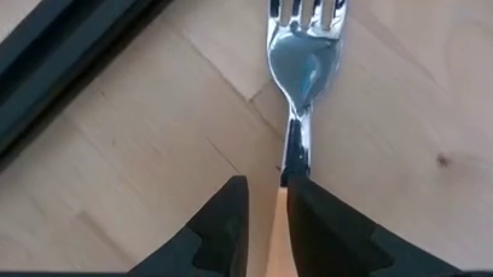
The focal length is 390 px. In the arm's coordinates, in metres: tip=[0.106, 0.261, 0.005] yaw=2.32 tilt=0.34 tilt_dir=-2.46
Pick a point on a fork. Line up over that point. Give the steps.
Fork: pixel (307, 38)
Where the gripper would land: (255, 182)
Offset right in the picture ≈ 0.015 m
Offset up in the picture ≈ 0.046 m
Picture right, in the arm's axes = (cos(yaw), sin(yaw)) = (cos(2.32), sin(2.32)) = (-0.681, 0.732)
Picture up, in the arm's axes = (-sin(yaw), cos(yaw)) = (-0.732, -0.681)
Move = offset right · picture right + offset up · picture up = 0.015 · (-0.681, 0.732) + 0.046 · (-0.732, -0.681) = (-0.044, -0.020) m
Goal = tip + move = (0.106, 0.261) + (-0.044, -0.020) = (0.062, 0.241) m
Length of the move = √((-0.044)² + (-0.020)²) = 0.048 m
Lined up before the move (within 0.02 m)? 0.048 ≥ 0.02, so no
